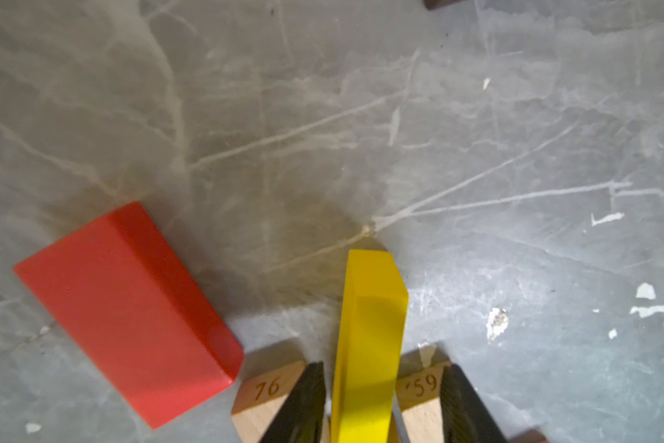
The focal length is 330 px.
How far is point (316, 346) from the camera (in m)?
0.120
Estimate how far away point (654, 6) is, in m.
0.110
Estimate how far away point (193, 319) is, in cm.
10.0
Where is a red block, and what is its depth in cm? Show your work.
Location: (111, 281)
Endpoints: (73, 232), (196, 405)
Size in pixels = sqrt((196 - 73)^2 + (405 - 232)^2) = 212 px
Actual size: about 6.0 cm
Depth = focal length * actual size / size in pixels = 330 * 6.0 / 212 = 9.3 cm
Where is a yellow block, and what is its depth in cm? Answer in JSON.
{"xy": [357, 417], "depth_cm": 9.4}
